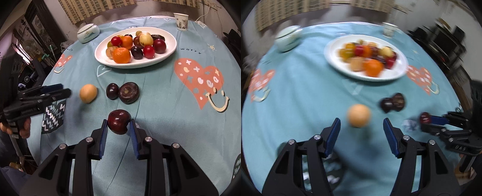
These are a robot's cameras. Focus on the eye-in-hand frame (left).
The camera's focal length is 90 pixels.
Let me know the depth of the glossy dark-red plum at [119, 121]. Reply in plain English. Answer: Approximately 108 millimetres.
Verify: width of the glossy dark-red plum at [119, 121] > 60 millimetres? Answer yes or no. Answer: No
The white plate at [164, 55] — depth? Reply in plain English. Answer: The camera is 163 millimetres from the white plate at [164, 55].
